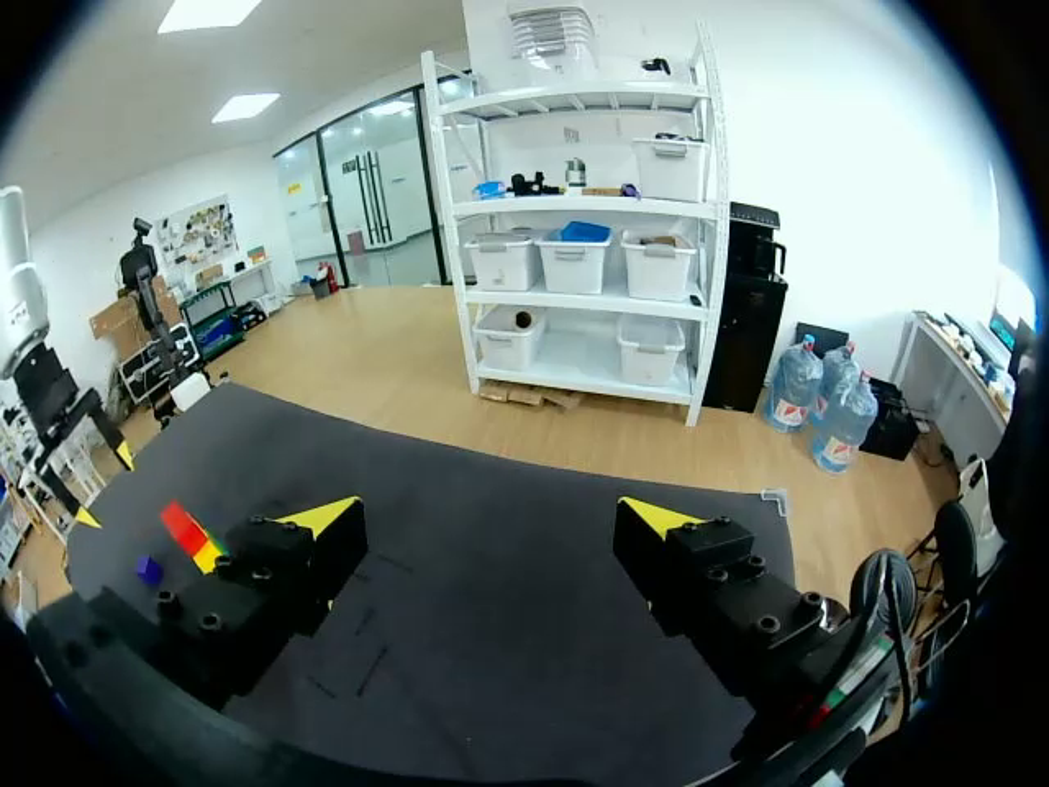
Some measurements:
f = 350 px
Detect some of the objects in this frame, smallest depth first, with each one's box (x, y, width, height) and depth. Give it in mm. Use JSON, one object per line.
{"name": "white plastic bin", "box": [633, 138, 73, 64], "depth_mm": 940}
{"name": "white plastic bin", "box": [621, 230, 76, 72], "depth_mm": 1213}
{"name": "white metal shelf", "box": [452, 195, 264, 25], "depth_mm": 1314}
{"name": "white metal shelf", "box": [465, 280, 245, 41], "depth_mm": 1316}
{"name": "white plastic bin", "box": [536, 230, 75, 63], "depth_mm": 1327}
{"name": "white plastic bin", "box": [618, 315, 67, 70], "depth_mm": 1378}
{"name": "white plastic bin", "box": [464, 233, 75, 57], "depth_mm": 1415}
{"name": "white plastic bin", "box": [475, 305, 71, 66], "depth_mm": 1650}
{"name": "white metal shelf", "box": [477, 331, 216, 74], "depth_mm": 1734}

